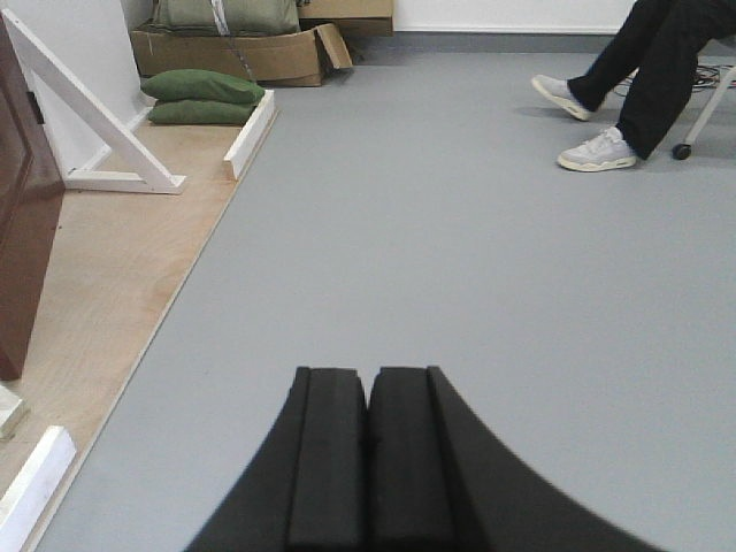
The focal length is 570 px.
What's the z-distance of the surface at (591, 465) from the camera (meters)? -> 1.10m
How far does the surface at (244, 254) lie from the point of view of this shot (meters)? -> 1.67m
Check the photo: how much farther is the surface at (262, 35) than the surface at (435, 280) (meters)? -> 1.04m
How far does the surface at (725, 342) lie from the point of view of this shot (meters)? -> 1.35m
